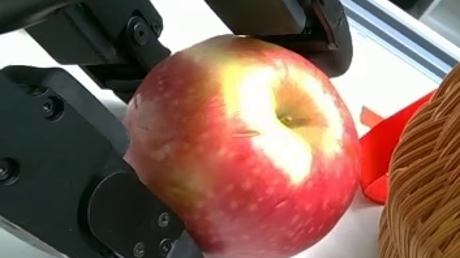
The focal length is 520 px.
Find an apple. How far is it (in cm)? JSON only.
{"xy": [249, 149], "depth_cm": 12.8}
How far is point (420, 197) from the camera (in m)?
0.16
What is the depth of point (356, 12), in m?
0.45
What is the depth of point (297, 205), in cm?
13.5
